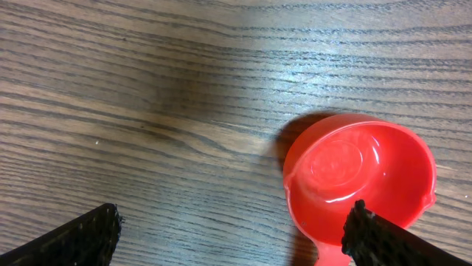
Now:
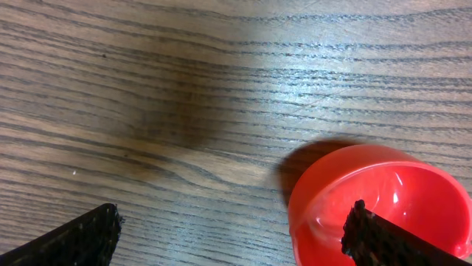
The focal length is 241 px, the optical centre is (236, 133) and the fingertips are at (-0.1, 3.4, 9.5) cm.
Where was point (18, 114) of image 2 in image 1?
[49, 91]
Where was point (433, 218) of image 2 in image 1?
[405, 176]
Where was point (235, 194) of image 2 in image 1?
[237, 161]
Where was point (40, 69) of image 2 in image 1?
[70, 51]
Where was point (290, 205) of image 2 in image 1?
[284, 170]
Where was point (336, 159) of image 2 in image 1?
[322, 125]
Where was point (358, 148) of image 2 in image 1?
[340, 116]
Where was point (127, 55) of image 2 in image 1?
[144, 39]
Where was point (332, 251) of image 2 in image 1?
[321, 210]
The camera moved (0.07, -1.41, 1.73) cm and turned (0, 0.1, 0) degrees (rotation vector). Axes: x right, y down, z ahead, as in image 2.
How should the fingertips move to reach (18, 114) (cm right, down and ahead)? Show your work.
In image 1: (49, 91)
Lens distortion: small
With the camera's turn undone = (49, 91) rotated by (0, -0.1, 0) degrees = (48, 91)
Shift in x = 48 − 18 = 30 px
Pixels from centre = 48 − 236 = -188 px
Depth = (focal length × move right − pixels from centre × move ahead) / shift = (241 × 0.07 − (-188) × 1.73) / 30 = (16.87 − (-325.24)) / 30 = 342.11 / 30 = 11.4 cm
Right of the camera ≈ -10.5 cm
Down from the camera ≈ -0.9 cm
Offset = (right, down, depth) − fingertips = (-10.5, -0.9, 11.4) − (-0.1, 3.4, 9.5) = (-10.4, -4.3, 1.9) cm
Would the fingertips close on that exact spot? no
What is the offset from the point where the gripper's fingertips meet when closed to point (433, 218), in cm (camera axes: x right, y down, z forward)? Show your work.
In image 1: (405, 176)
Lens distortion: small
With the camera's turn undone = (405, 176) rotated by (0, -0.1, 0) degrees = (404, 176)
Shift in y = 176 − 218 = -42 px
Pixels from centre = 176 − 133 = 43 px
Depth = (focal length × move down − pixels from centre × move ahead) / shift = (241 × (-1.41) − 43 × 1.73) / (-42) = (-339.81 − 74.39) / (-42) = -414.2 / (-42) = 9.9 cm
Right of the camera = (x − centre x) × depth / focal length = (433 − 236) × 9.9 / 241 = 8.1 cm
Down from the camera = (y − centre y) × depth / focal length = (218 − 133) × 9.9 / 241 = 3.5 cm
Offset = (right, down, depth) − fingertips = (8.1, 3.5, 9.9) − (-0.1, 3.4, 9.5) = (8.2, 0.1, 0.4) cm
Would the fingertips close on that exact spot? no
